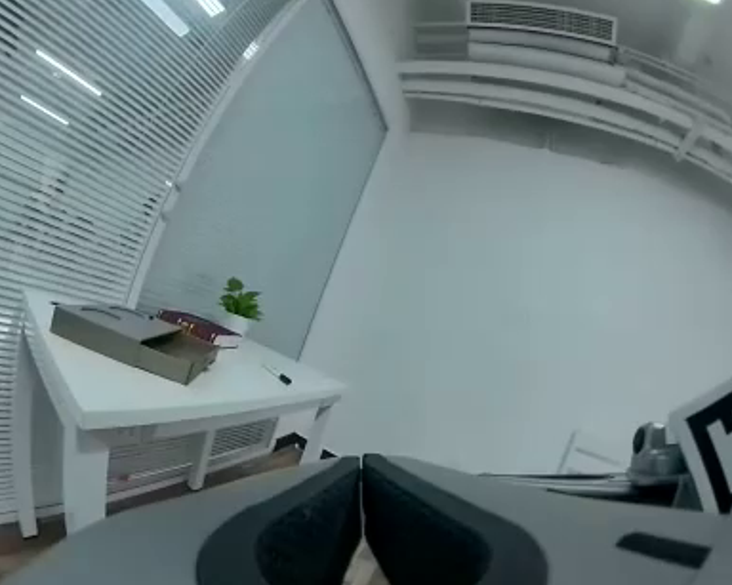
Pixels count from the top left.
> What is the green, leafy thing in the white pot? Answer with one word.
Plant
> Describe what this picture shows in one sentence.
A wide-angle view past dark gripper fingers shows a white-walled room with window blinds, a frosted panel, and a white table holding an open box, a dark red book, a potted plant and a pen.
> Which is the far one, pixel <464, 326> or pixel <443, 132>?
pixel <443, 132>
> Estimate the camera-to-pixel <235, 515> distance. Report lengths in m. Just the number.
0.06
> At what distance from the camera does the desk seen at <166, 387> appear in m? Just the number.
0.37
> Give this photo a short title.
White table in an office corner
